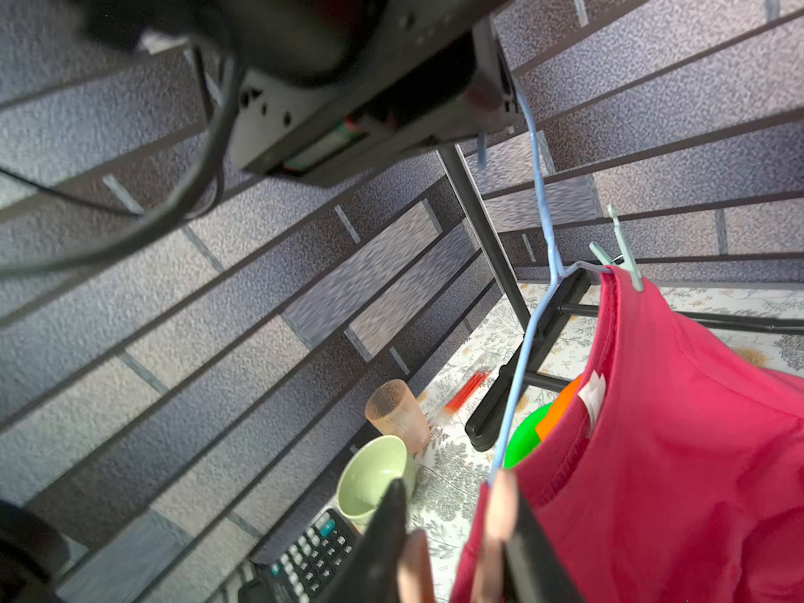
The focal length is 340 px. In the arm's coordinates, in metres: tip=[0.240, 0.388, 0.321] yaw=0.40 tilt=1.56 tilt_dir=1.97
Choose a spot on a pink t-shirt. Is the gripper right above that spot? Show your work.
Pink t-shirt: pixel (736, 486)
Where the gripper would land: (450, 496)
Gap right in the image: about 0.127 m
Gap up in the image: about 0.110 m
Image right, in the arm's axes = (cos(yaw), sin(yaw)) = (cos(0.40), sin(0.40)) = (0.921, 0.389)
Image up, in the arm's axes = (-sin(yaw), cos(yaw)) = (-0.389, 0.921)
Move = gap right * image right + gap up * image up = 0.127 * (0.921, 0.389) + 0.110 * (-0.389, 0.921) = (0.074, 0.151) m
Target = tip + move = (0.240, 0.388) + (0.074, 0.151) = (0.314, 0.539) m
Distance to move = sqrt(0.074^2 + 0.151^2) = 0.168 m
Lined up (within 0.02 m)? 0.168 >= 0.02, so no
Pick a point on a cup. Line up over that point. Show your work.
Cup: pixel (395, 413)
Where the gripper would land: (450, 496)
Gap right in the image: about -0.201 m
Gap up in the image: about 0.322 m
Image right, in the arm's axes = (cos(yaw), sin(yaw)) = (cos(0.40), sin(0.40)) = (0.921, 0.389)
Image up, in the arm's axes = (-sin(yaw), cos(yaw)) = (-0.389, 0.921)
Move = gap right * image right + gap up * image up = -0.201 * (0.921, 0.389) + 0.322 * (-0.389, 0.921) = (-0.310, 0.218) m
Target = tip + move = (0.240, 0.388) + (-0.310, 0.218) = (-0.070, 0.606) m
Distance to move = sqrt((-0.310)^2 + 0.218^2) = 0.379 m
Lined up to begin with (within 0.02 m)? 0.379 >= 0.02, so no
